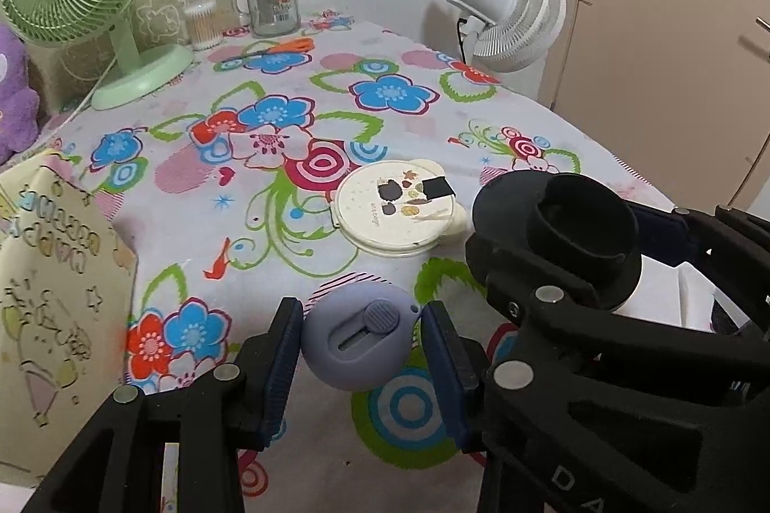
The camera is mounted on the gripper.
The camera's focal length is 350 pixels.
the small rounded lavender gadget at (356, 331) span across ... 3.8 centimeters
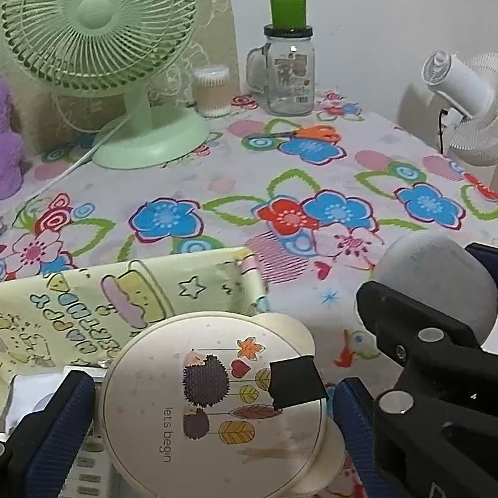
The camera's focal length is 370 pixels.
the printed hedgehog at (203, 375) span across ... 1.5 centimeters
